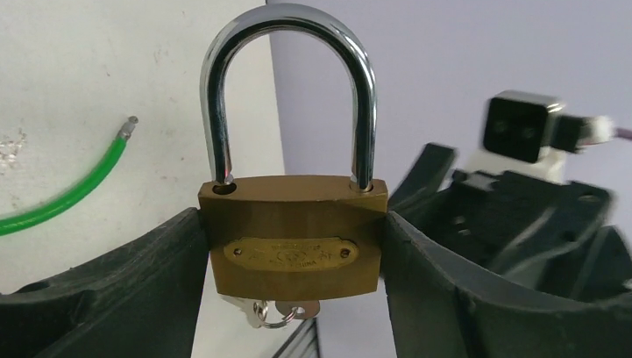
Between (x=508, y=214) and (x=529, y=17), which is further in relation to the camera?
(x=529, y=17)

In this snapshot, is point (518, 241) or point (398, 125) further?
point (398, 125)

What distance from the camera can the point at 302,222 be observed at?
128 millimetres

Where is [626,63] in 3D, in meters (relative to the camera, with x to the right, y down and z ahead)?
(0.521, -0.194, 0.641)

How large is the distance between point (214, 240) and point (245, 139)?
1.658 ft

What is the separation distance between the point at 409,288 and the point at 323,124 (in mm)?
710

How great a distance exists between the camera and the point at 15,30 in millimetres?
287

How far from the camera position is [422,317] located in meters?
0.092

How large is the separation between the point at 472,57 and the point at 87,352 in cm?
76.9

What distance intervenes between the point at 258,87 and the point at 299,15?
59.9 centimetres

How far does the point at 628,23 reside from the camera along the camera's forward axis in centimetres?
63.7

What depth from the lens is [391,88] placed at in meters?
0.755

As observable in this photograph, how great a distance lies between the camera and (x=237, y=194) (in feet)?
0.427

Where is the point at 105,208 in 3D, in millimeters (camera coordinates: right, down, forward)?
(-200, 28, 354)

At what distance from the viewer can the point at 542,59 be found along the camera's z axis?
67.7cm

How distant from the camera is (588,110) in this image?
2.166 ft

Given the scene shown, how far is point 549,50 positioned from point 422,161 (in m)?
0.579

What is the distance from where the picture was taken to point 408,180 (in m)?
0.242

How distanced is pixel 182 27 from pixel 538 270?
1.573 feet

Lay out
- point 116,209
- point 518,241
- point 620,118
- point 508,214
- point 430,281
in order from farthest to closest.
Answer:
point 620,118
point 116,209
point 508,214
point 518,241
point 430,281

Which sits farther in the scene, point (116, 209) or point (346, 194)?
point (116, 209)

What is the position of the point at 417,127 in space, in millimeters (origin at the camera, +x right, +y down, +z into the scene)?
(198, -100, 744)

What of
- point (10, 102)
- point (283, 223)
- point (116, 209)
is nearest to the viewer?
point (283, 223)
